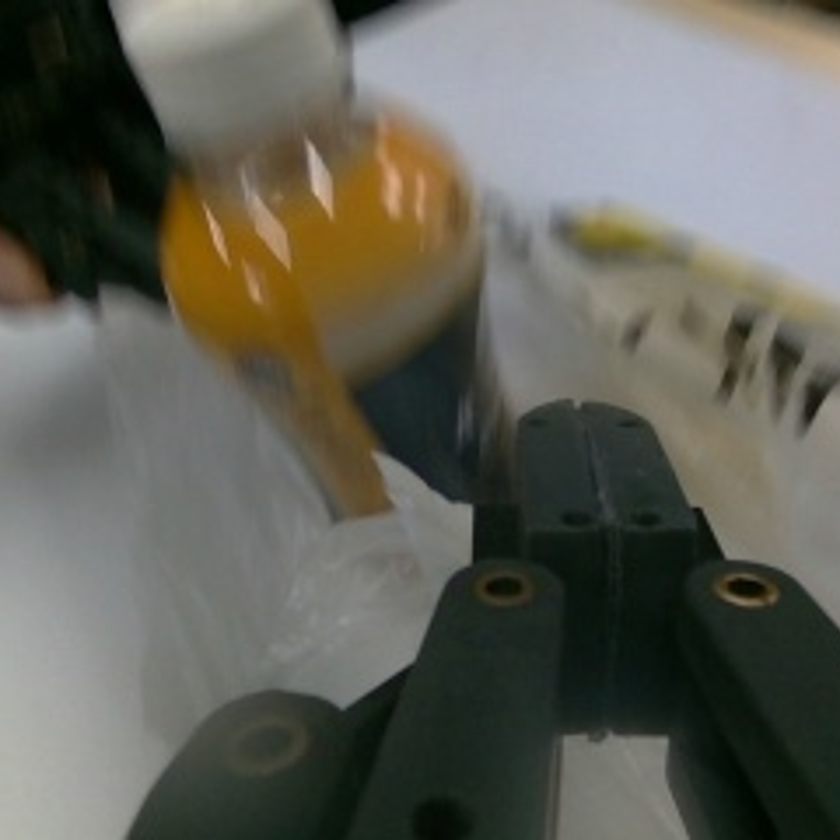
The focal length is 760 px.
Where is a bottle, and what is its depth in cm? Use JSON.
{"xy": [323, 257], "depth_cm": 12.2}
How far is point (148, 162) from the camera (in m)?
0.203
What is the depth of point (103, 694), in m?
0.221
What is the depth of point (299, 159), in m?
0.121
